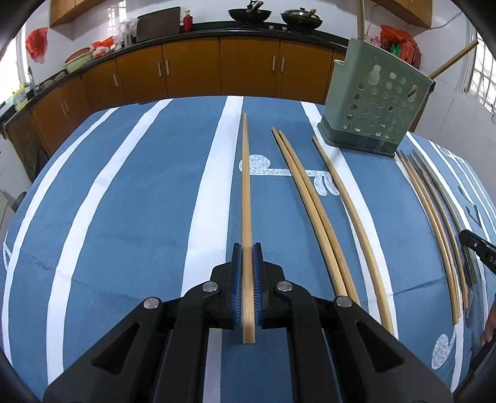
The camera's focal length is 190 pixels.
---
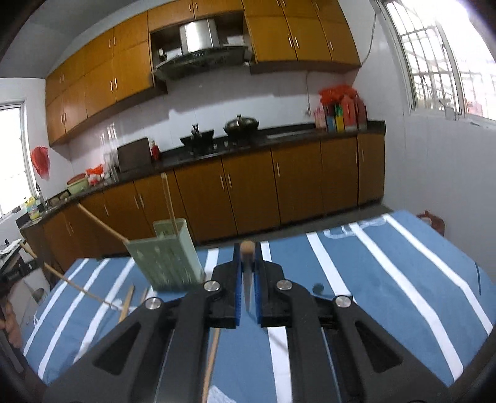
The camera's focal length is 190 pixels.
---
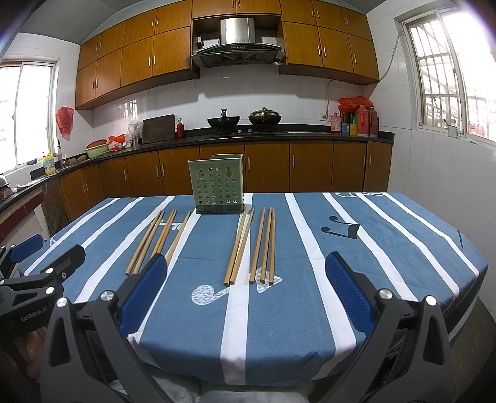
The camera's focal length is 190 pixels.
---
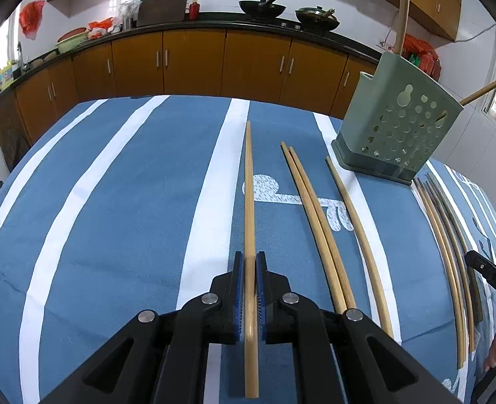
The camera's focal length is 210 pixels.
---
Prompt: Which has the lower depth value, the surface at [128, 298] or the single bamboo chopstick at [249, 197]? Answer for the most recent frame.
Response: the surface at [128, 298]

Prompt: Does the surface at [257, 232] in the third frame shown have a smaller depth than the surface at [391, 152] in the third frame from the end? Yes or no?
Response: yes

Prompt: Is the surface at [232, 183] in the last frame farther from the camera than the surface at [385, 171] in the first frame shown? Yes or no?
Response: no

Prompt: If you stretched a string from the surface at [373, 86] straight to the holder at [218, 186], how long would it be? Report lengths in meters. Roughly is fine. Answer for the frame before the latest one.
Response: 2.38 m

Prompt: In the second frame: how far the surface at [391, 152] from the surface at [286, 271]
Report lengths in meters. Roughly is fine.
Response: 1.76 m

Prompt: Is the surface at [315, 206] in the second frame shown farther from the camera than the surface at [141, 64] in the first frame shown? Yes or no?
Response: yes

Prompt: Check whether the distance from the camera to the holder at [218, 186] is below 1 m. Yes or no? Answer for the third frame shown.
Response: yes

